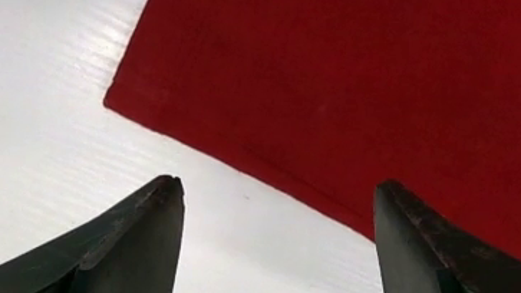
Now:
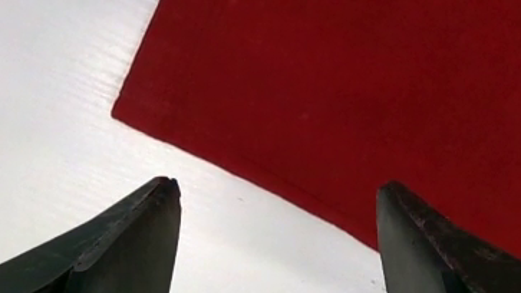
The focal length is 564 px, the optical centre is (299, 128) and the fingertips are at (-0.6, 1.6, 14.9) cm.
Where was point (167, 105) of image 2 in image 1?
[166, 94]
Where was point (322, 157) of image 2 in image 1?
[338, 153]
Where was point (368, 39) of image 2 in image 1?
[395, 24]
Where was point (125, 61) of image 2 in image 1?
[119, 42]
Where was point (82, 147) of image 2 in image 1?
[70, 138]
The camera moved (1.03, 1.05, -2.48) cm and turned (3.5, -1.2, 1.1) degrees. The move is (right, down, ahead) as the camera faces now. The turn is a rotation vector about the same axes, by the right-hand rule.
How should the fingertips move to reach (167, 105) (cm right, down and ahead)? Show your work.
Same point in image 1: (166, 94)
Lens distortion: small
Corrected for the turn = (166, 94) rotated by (-3.5, 1.2, -1.1) degrees = (178, 131)
Disparity in y = 131 - 105 = 26 px
Pixels from centre = 131 - 128 = 3 px
Depth = (focal length · move down - pixels from centre · move ahead) / disparity = (564 · 1.05 - 3 · (-2.48)) / 26 = (592.2 - (-7.44)) / 26 = 599.64 / 26 = 23.1 cm
Right of the camera = (x - centre x) · depth / focal length = (167 - 299) · 23.1 / 564 = -5.4 cm
Down from the camera = (y - centre y) · depth / focal length = (105 - 128) · 23.1 / 564 = -0.9 cm
From the fingertips = (right, down, depth) - fingertips = (-5.4, -0.9, 23.1) - (-0.6, 1.6, 14.9) = (-4.8, -2.5, 8.2) cm
Between the fingers? no
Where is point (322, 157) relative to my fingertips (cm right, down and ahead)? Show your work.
Same point in image 1: (338, 153)
Lens distortion: small
Corrected for the turn = (338, 153) rotated by (-3.5, 1.2, -1.1) degrees = (351, 187)
Disparity in y = 187 - 157 = 30 px
Pixels from centre = 187 - 128 = 59 px
Depth = (focal length · move down - pixels from centre · move ahead) / disparity = (564 · 1.05 - 59 · (-2.48)) / 30 = (592.2 - (-146.32)) / 30 = 738.52 / 30 = 24.6 cm
Right of the camera = (x - centre x) · depth / focal length = (322 - 299) · 24.6 / 564 = 1.0 cm
Down from the camera = (y - centre y) · depth / focal length = (157 - 128) · 24.6 / 564 = 1.3 cm
From the fingertips = (right, down, depth) - fingertips = (1.0, 1.3, 24.6) - (-0.6, 1.6, 14.9) = (1.6, -0.3, 9.7) cm
Between the fingers? no
